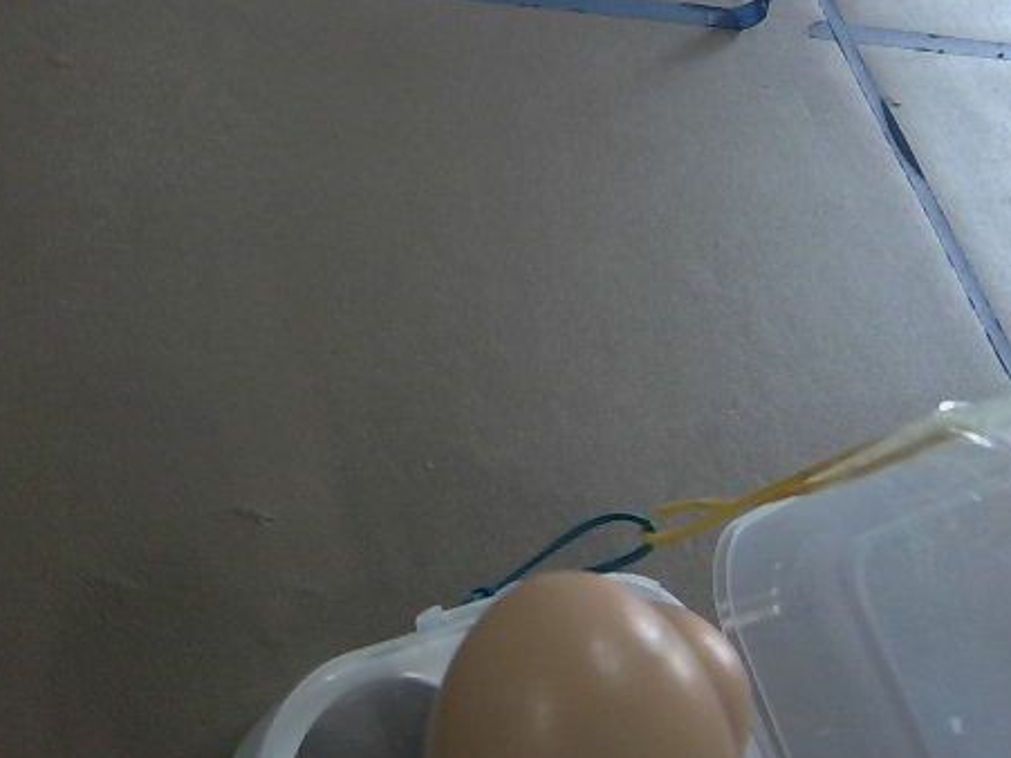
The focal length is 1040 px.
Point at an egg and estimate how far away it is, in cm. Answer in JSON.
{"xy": [592, 703], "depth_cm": 13.4}
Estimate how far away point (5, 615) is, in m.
0.198
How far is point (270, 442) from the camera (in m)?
0.240
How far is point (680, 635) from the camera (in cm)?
15.0
